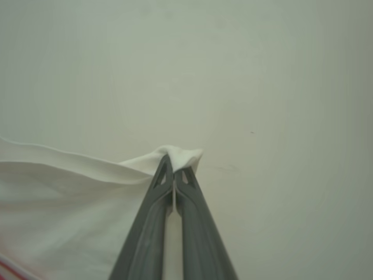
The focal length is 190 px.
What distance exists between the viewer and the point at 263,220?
0.474 meters

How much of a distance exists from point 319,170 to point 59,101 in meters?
0.728

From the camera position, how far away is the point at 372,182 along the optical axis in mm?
474

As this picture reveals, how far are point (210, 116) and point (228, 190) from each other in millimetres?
207

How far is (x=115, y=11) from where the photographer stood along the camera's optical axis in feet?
1.873

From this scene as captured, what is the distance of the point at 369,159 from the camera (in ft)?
1.593

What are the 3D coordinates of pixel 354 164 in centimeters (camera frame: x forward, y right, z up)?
(50.1, 45.2, -6.5)

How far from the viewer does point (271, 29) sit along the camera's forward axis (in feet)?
1.909

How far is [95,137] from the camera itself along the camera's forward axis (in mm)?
507

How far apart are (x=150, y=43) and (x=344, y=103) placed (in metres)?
0.566

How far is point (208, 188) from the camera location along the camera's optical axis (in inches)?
19.32

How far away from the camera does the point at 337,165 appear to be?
19.78 inches

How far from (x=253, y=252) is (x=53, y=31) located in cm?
82.7

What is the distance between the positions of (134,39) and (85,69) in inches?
6.53

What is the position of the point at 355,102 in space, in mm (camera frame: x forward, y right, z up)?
(508, 449, 100)

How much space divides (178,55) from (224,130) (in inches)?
10.16

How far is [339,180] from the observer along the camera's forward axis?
48.8 centimetres

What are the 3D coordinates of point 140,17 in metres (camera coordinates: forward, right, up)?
(0.582, -0.135, 0.363)
